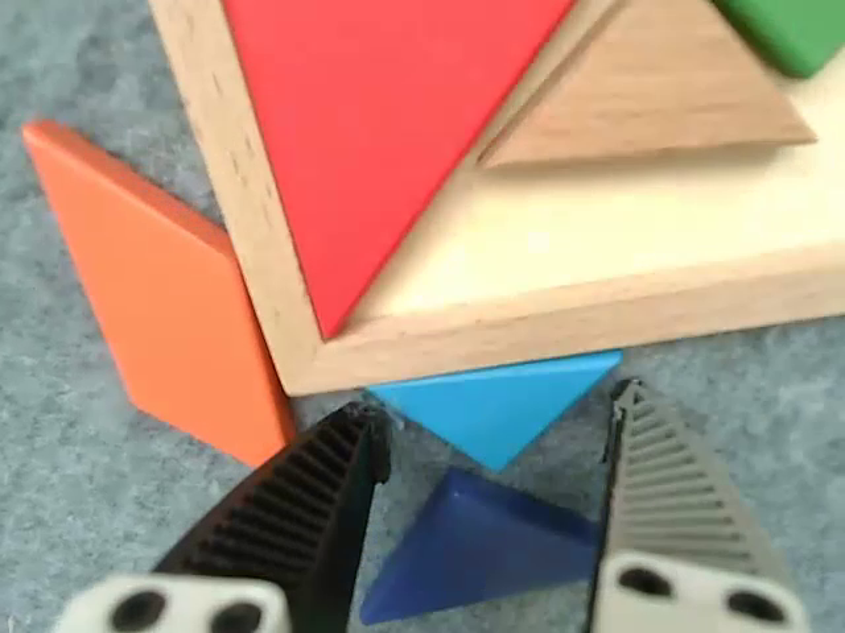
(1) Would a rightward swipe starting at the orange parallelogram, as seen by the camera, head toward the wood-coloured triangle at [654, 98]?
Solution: yes
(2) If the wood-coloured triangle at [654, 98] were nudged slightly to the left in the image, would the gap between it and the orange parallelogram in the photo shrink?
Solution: yes
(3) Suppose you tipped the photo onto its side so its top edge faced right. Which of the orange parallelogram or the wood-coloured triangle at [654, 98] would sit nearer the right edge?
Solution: the wood-coloured triangle
